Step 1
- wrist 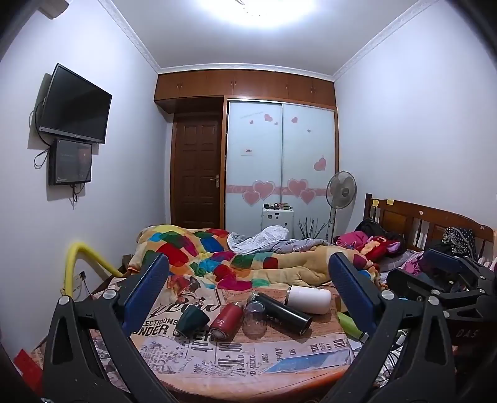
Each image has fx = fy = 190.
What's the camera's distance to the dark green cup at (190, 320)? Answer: Around 0.414 m.
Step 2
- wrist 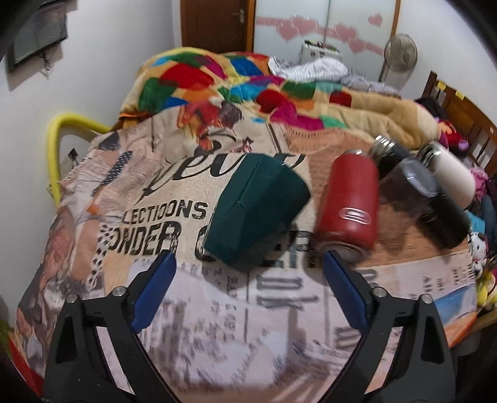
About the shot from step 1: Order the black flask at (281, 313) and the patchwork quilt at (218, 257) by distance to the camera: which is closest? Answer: I'd say the black flask.
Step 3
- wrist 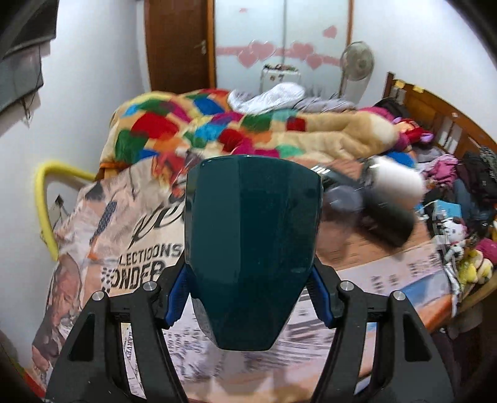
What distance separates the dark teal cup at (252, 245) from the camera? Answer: Around 0.076 m.
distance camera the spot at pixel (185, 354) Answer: 0.164 m, roughly.
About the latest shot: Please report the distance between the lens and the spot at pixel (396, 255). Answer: About 0.245 m from the camera.
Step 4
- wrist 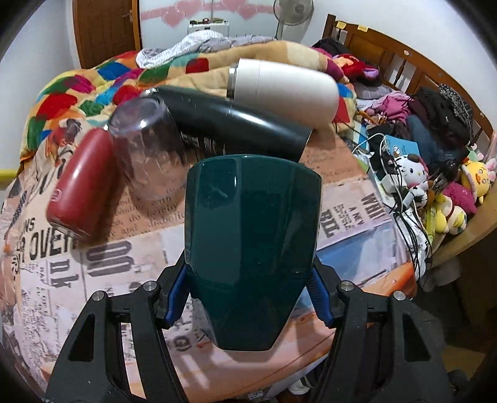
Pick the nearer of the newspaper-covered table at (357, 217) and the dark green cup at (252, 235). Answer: I'd say the dark green cup.
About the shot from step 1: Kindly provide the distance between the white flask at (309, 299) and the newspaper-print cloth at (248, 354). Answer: That's roughly 0.238 m.
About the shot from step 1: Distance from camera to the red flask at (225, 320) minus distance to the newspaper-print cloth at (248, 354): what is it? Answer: Roughly 0.060 m farther from the camera.
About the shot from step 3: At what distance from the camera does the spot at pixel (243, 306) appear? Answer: About 0.080 m.
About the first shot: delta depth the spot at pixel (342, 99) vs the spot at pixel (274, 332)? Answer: 1.637 m.
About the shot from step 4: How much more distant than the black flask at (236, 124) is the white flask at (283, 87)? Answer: It's 0.029 m deeper.
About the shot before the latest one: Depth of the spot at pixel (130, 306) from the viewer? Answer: It's about 0.061 m away.
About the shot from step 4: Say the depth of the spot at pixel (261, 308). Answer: Somewhere near 0.078 m.
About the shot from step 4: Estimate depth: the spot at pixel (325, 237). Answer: It's roughly 0.170 m from the lens.
